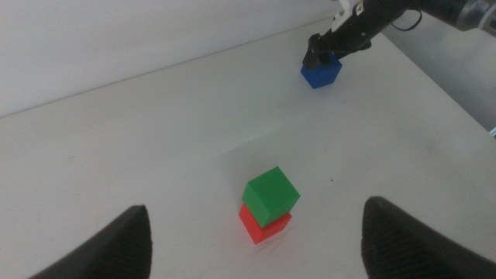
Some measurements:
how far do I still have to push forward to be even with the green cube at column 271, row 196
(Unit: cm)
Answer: 26.7 cm
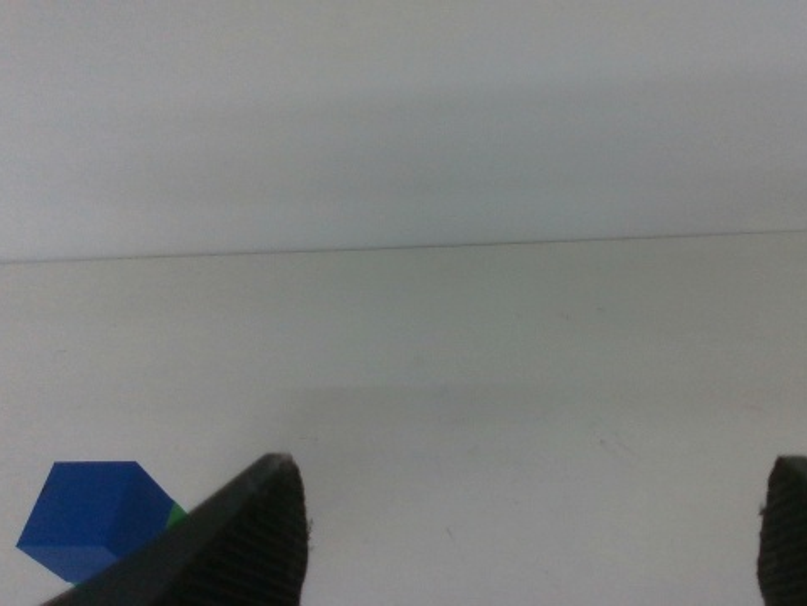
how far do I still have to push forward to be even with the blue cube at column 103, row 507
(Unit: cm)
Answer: 25.7 cm
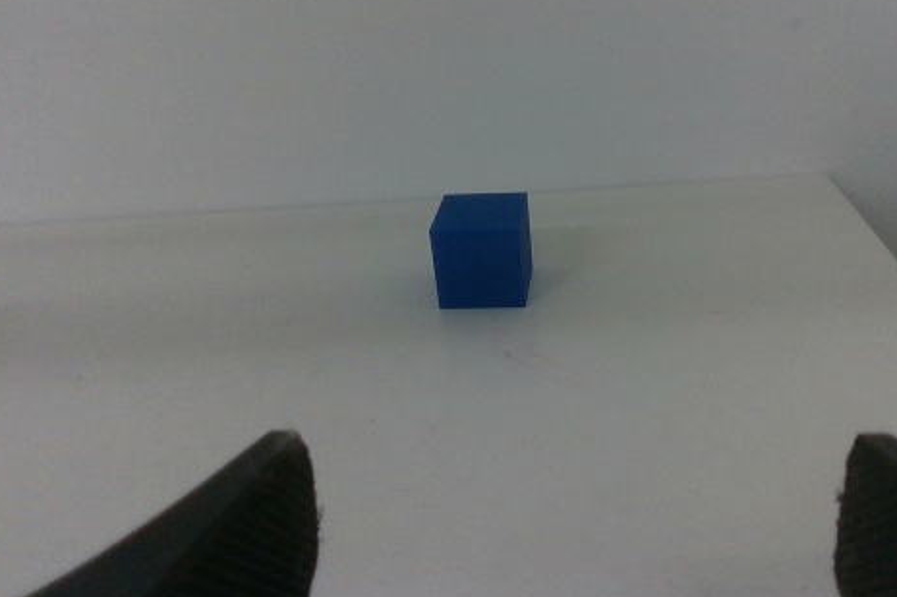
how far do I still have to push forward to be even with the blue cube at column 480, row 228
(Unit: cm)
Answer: 34.5 cm
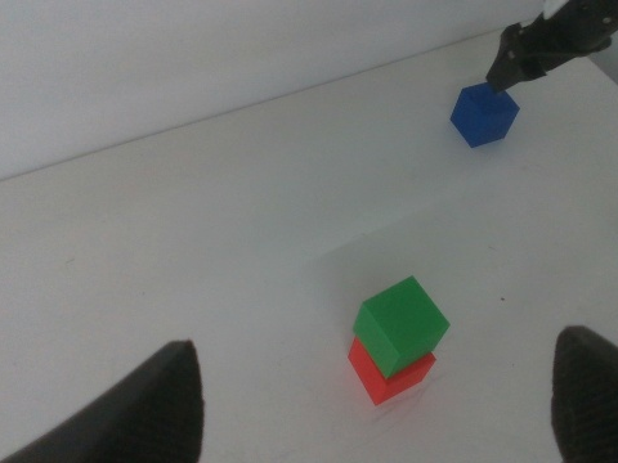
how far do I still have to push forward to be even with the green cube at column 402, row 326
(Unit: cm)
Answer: 26.6 cm
